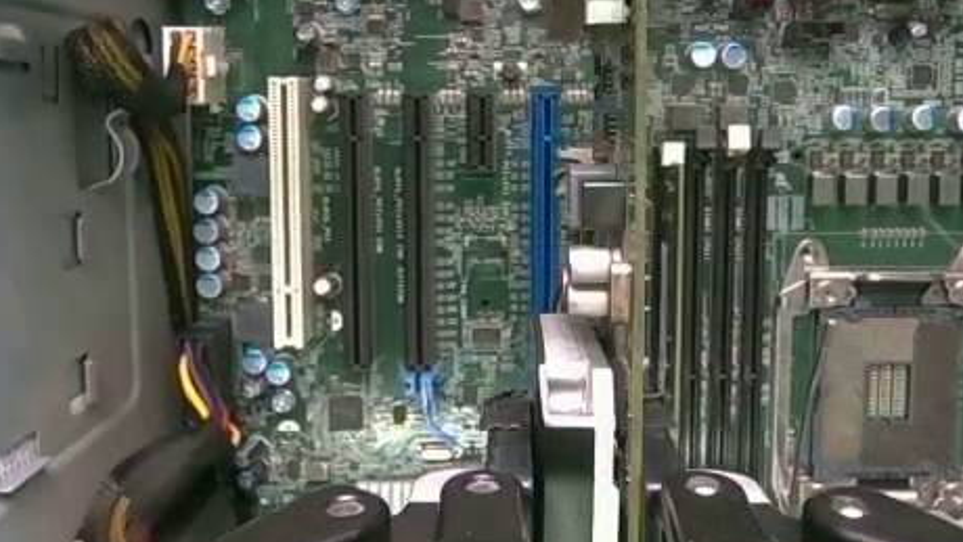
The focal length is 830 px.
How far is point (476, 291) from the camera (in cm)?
27.2
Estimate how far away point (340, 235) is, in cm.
27.0
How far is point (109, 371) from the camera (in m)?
0.23
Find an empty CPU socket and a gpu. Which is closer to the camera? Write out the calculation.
Empty CPU socket: at (888, 396), depth ≈ 27.7 cm
Gpu: at (580, 488), depth ≈ 12.3 cm
Compare the depths: 12.3 < 27.7
Closer to the camera: gpu
